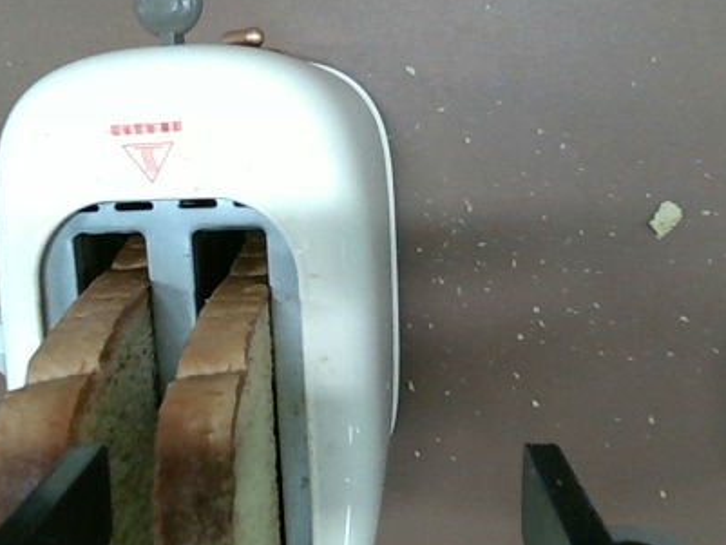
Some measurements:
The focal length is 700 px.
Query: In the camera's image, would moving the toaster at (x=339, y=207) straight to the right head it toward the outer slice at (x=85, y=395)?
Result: No.
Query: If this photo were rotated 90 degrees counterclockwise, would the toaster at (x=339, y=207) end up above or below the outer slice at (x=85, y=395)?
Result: Above.
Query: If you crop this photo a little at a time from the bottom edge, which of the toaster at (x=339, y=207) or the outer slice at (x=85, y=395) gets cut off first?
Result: The outer slice.
